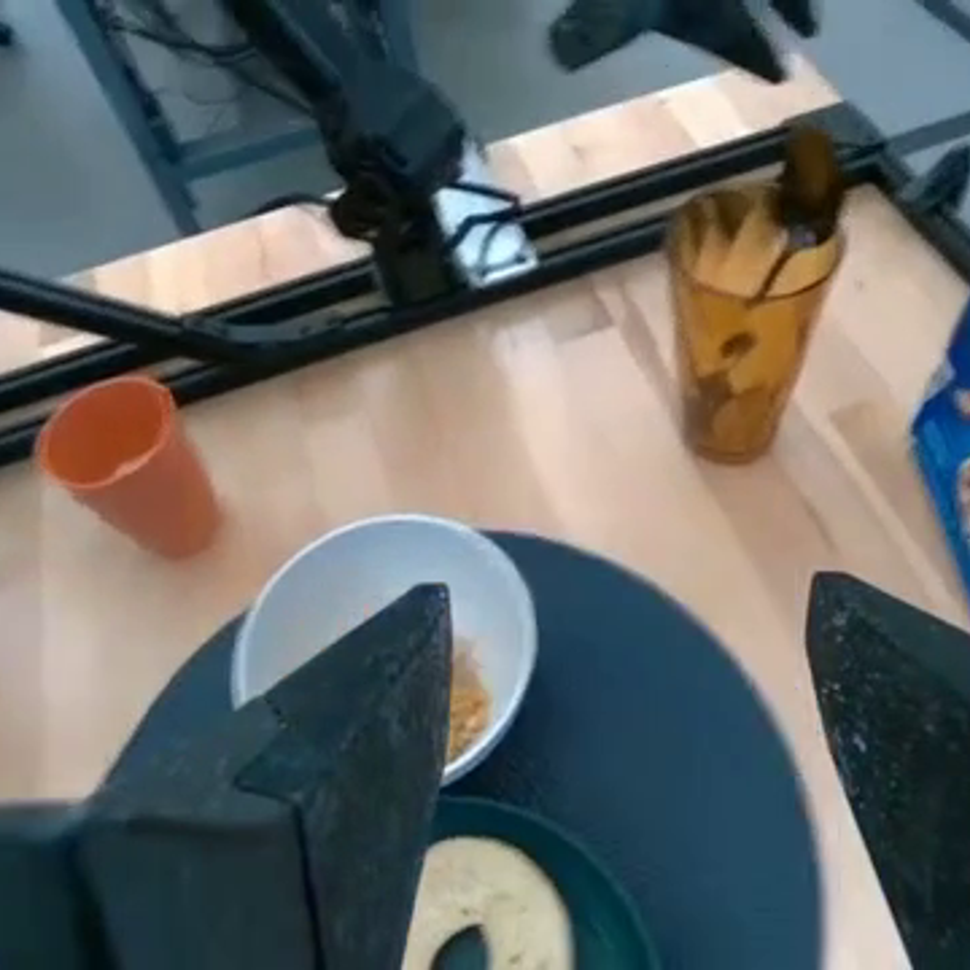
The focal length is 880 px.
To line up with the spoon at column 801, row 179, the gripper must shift right.
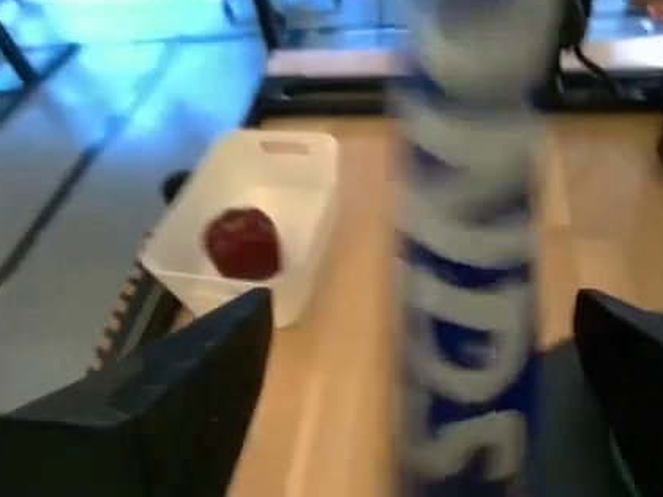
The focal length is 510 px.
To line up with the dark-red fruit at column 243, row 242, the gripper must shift left.
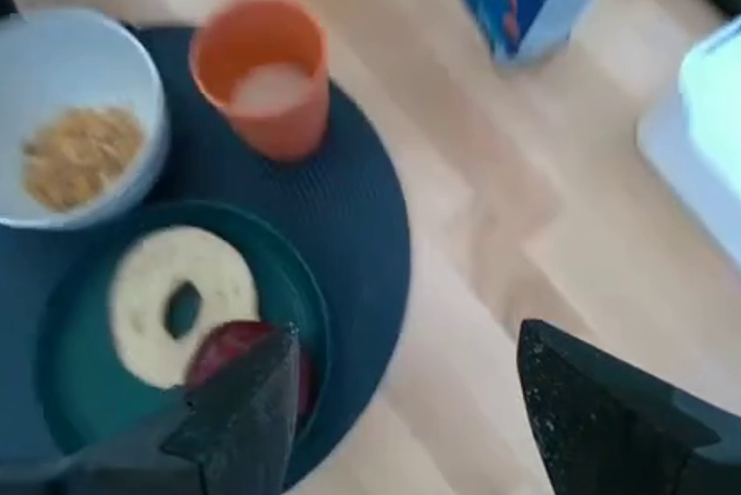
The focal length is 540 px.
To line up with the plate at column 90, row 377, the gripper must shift left.
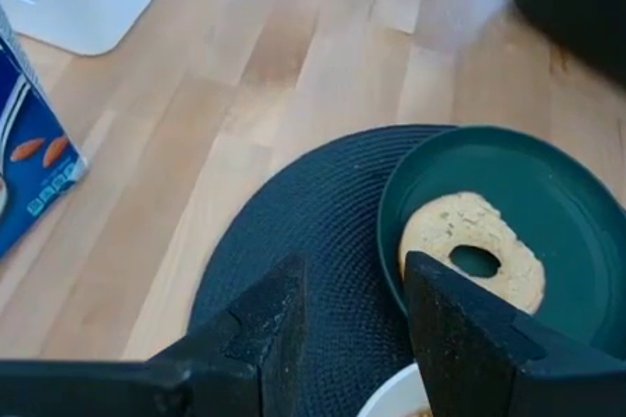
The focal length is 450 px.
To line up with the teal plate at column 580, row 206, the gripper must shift right.
